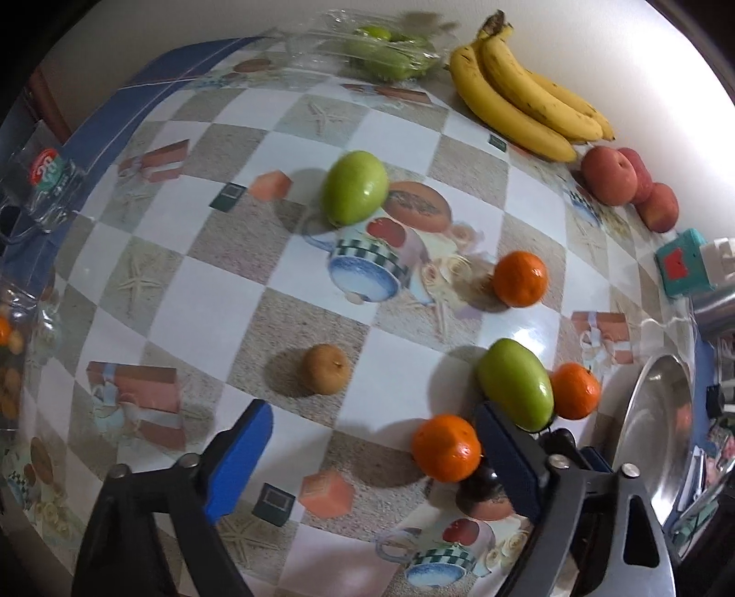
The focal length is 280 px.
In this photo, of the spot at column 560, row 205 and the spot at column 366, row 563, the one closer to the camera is the spot at column 366, row 563.
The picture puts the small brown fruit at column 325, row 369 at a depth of 13.1cm.
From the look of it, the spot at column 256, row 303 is 15.6cm from the camera.
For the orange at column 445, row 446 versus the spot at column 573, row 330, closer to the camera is the orange at column 445, row 446.
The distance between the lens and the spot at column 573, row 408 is 13.7cm.
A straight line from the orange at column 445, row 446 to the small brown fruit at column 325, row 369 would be 6.8cm long.
